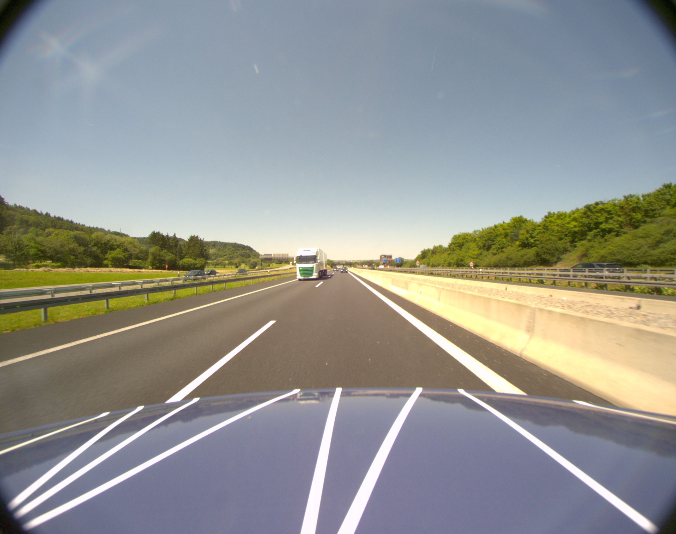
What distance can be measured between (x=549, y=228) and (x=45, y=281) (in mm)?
84756

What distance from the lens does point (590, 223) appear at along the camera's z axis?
40.7m

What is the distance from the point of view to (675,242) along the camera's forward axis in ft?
94.7

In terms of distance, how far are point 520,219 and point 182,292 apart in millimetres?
77567

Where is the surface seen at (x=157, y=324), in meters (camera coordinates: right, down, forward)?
(-5.80, 1.74, 7.58)

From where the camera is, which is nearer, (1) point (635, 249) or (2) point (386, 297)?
(2) point (386, 297)

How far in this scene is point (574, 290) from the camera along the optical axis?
55.4ft

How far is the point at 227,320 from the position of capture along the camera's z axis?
25.7 ft

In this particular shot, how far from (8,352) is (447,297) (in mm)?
10370

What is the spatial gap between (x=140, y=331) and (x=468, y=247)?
88.1m

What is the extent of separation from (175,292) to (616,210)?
2429 inches

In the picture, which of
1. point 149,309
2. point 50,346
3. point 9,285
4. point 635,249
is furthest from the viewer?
point 635,249

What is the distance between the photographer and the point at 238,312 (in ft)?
29.9

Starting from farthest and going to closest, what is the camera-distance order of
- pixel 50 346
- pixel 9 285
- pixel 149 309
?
pixel 9 285 → pixel 149 309 → pixel 50 346

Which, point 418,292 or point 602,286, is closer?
point 418,292

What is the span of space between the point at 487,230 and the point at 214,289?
75.7 m

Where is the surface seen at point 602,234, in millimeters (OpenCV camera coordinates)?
(42750, -5663, 38528)

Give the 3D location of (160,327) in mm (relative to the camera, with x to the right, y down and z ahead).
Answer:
(-5346, 1731, 7084)

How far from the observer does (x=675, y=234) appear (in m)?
29.3

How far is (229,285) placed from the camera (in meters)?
23.7

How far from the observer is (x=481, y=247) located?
74.3 metres

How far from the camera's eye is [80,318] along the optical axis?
8926 millimetres

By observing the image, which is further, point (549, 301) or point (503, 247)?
point (503, 247)
